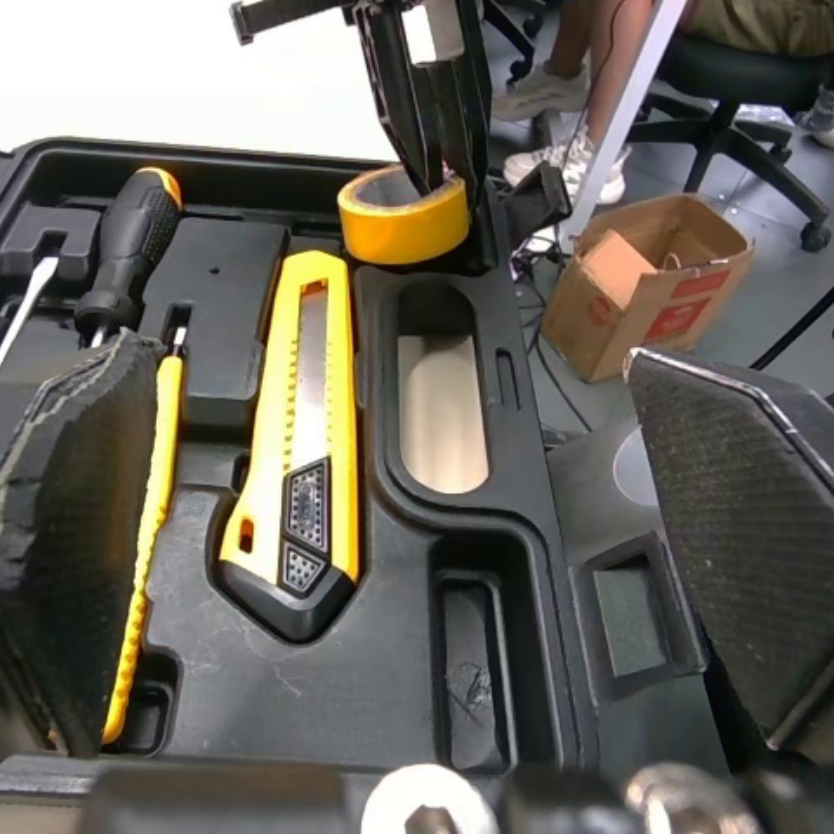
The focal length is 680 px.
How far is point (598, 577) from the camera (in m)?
0.17
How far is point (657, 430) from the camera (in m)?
0.09
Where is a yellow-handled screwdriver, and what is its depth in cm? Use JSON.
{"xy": [139, 221], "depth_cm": 24.2}
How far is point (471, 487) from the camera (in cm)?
19.0
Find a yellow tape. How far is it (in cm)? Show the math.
Pixel: (395, 226)
Opposite edges: (343, 222), (467, 206)
Span in pixels = sqrt((467 - 343)^2 + (222 - 206)^2) = 125 px
Physical span: about 4.3 cm
Depth = focal length * physical span / span in pixels = 680 * 4.3 / 125 = 23.4 cm
